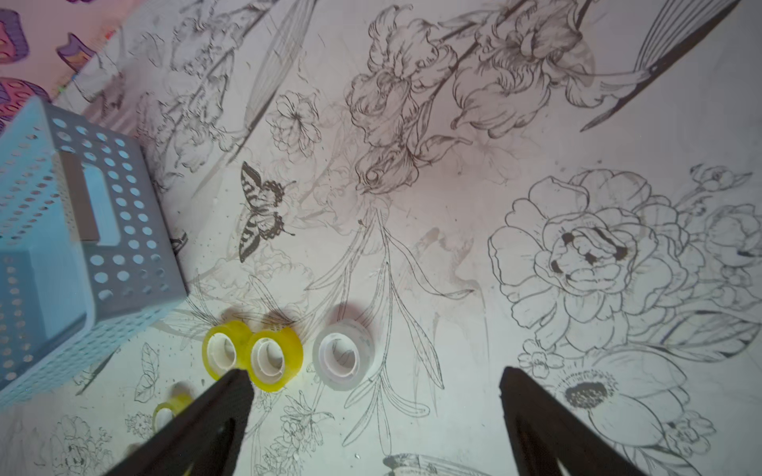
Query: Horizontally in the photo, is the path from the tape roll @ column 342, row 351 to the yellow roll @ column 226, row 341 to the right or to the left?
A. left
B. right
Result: A
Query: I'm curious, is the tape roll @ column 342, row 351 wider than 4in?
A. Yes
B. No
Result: B
